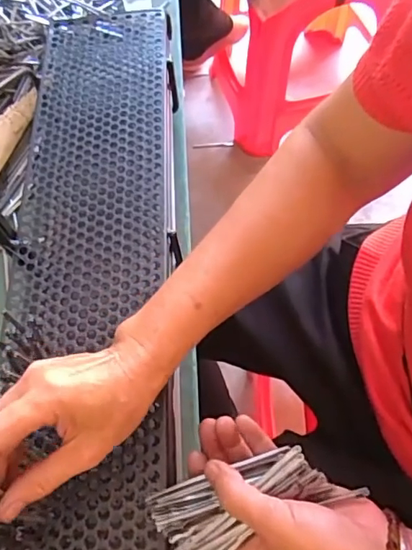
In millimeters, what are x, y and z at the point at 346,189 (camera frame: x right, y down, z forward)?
(97, -64, 366)

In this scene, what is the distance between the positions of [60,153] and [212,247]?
34.1cm

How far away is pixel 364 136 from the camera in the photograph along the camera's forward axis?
1.141 ft

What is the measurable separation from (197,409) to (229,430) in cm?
11.0

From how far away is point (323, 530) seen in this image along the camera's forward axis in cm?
29.8

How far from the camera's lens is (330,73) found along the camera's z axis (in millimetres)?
1497

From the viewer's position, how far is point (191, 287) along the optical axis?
34.8cm

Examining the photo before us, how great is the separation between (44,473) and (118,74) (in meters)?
0.559

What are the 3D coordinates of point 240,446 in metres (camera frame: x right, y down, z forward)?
(0.020, 0.116, 0.355)

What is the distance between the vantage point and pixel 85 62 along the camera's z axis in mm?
647

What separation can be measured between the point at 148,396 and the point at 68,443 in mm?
57

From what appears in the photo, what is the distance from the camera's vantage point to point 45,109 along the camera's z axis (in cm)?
63.3

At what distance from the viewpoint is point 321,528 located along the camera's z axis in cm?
29.8

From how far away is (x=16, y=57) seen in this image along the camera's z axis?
0.606 m

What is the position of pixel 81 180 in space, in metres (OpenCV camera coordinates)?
(-0.159, -0.120, 0.593)

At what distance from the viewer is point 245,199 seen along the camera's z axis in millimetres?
373

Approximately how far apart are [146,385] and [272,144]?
1097 mm
